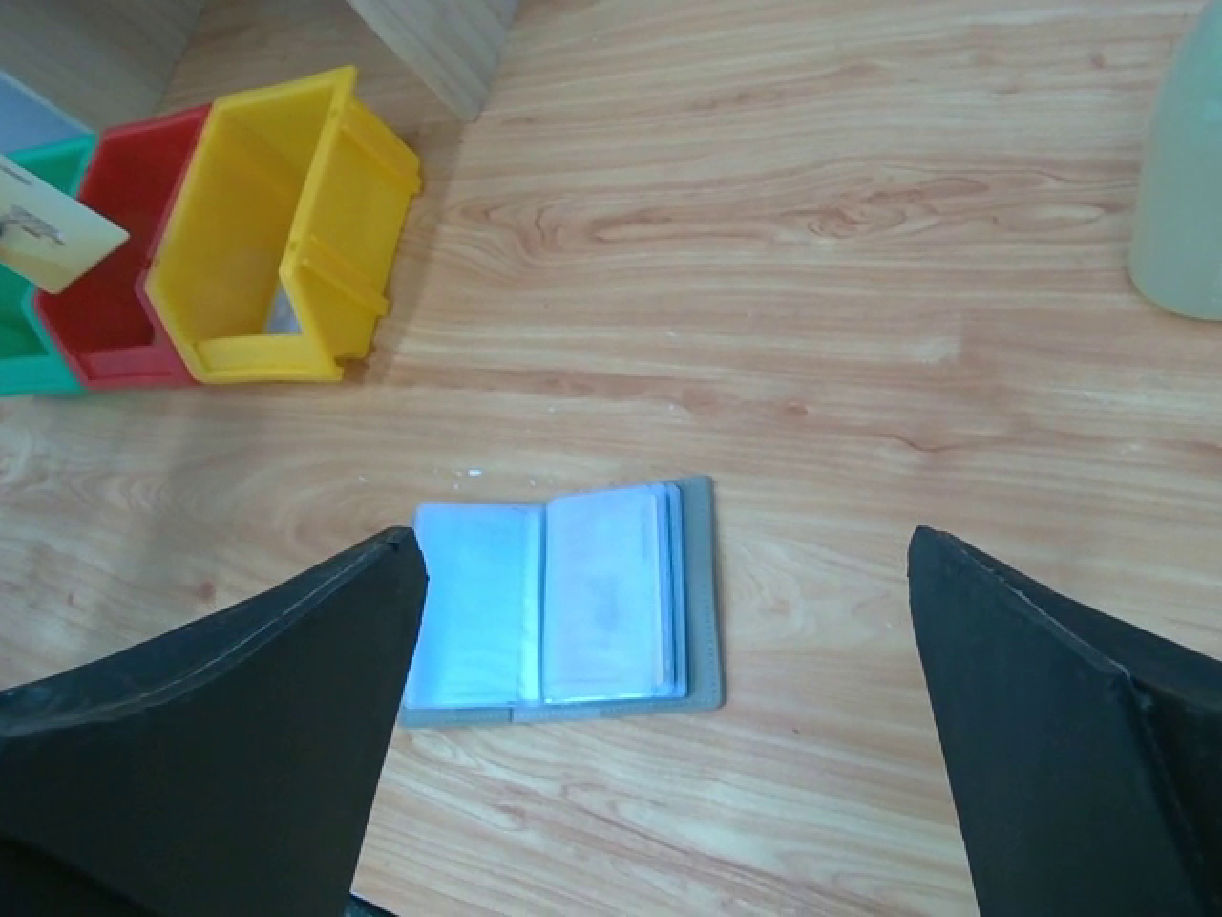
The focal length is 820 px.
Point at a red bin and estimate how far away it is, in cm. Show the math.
Pixel: (102, 323)
Endpoints: (111, 388), (126, 124)
Apparent size = √((126 - 111)² + (388 - 124)²) = 264 px
Physical size ≈ 18.3 cm
Depth = focal length · physical size / apparent size = 820 · 18.3 / 264 = 56.8 cm
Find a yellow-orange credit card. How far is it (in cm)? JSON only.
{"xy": [56, 239], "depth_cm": 44.9}
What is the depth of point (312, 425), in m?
0.503
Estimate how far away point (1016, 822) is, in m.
0.102
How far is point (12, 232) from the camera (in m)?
0.438
